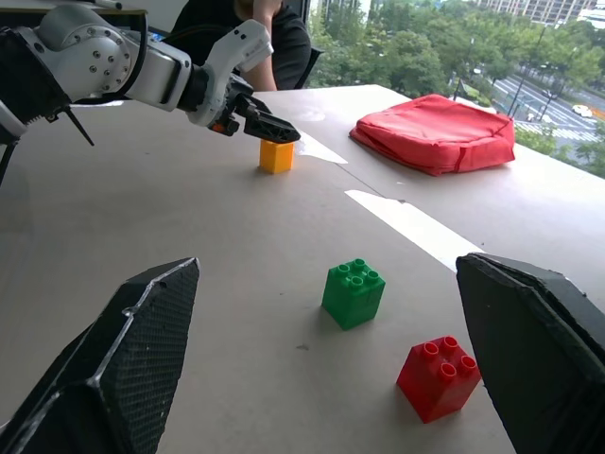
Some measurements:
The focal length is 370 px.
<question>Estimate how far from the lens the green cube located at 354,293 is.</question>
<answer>Approx. 25.6 centimeters.</answer>
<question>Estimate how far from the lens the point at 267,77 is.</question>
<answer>Approx. 87.3 centimeters.</answer>
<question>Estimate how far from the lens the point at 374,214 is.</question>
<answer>Approx. 40.9 centimeters.</answer>
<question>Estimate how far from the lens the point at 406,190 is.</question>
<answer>Approx. 46.4 centimeters.</answer>
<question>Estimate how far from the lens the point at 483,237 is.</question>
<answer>Approx. 39.1 centimeters.</answer>
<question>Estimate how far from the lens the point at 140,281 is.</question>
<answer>Approx. 7.8 centimeters.</answer>
